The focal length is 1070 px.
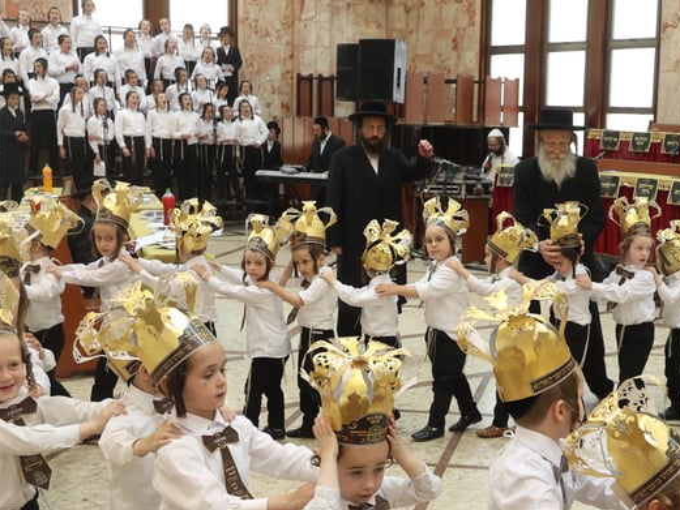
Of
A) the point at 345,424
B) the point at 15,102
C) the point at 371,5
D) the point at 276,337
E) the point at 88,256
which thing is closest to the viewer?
the point at 345,424

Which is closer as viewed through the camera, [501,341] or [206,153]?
[501,341]

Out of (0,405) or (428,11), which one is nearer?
(0,405)

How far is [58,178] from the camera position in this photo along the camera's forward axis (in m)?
15.8

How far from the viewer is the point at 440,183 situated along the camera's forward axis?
1297 centimetres

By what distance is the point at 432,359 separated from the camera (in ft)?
20.8

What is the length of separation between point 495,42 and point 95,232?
13634 mm

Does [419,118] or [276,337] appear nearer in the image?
[276,337]

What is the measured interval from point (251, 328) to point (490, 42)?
45.1ft

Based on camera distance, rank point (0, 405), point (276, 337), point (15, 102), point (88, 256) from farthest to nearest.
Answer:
point (15, 102)
point (88, 256)
point (276, 337)
point (0, 405)

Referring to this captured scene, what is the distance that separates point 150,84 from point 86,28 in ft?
3.91

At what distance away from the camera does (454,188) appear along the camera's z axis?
42.2 ft

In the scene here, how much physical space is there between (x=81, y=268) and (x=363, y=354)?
153 inches

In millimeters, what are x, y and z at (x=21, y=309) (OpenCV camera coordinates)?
(-1542, 281, 5553)

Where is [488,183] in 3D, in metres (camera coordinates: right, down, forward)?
(1.83, -0.88, 13.09)

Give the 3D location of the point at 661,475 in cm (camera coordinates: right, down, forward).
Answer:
(70, 48, 224)

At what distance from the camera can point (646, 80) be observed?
52.1 ft

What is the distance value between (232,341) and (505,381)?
6512mm

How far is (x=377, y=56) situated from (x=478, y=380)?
9114 mm

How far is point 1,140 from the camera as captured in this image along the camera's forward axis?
15225 millimetres

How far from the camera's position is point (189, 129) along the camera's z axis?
54.7 ft

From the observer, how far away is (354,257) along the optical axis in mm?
7241

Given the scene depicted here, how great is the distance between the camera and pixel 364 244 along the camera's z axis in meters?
7.12
